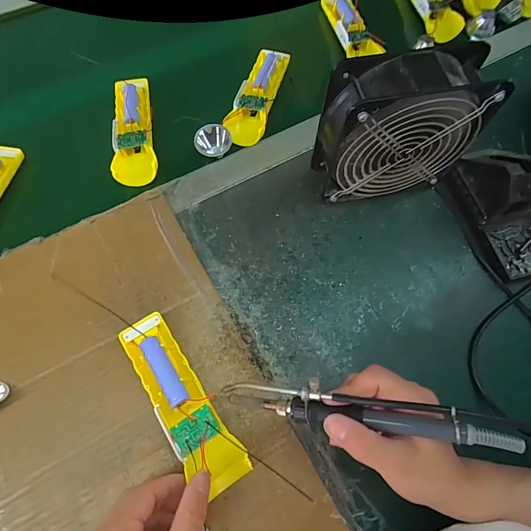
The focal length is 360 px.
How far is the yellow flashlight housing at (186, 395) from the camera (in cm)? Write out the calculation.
Opposite edges: (129, 325), (230, 487)
Real size: about 16.4 cm
Size in the image = sqrt((230 - 129)^2 + (487 - 325)^2) = 191 px
Depth = focal length * real size / size in the image = 360 * 16.4 / 191 = 30.9 cm
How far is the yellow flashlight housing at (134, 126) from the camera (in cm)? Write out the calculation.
Opposite edges: (134, 78), (134, 187)
Real size: about 13.0 cm
Size in the image = 187 - 78 = 109 px
Depth = focal length * real size / size in the image = 360 * 13.0 / 109 = 42.9 cm
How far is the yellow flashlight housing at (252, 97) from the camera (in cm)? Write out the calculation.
Opposite edges: (271, 49), (236, 145)
Real size: about 12.7 cm
Size in the image = sqrt((271 - 236)^2 + (145 - 49)^2) = 102 px
Depth = focal length * real size / size in the image = 360 * 12.7 / 102 = 44.8 cm
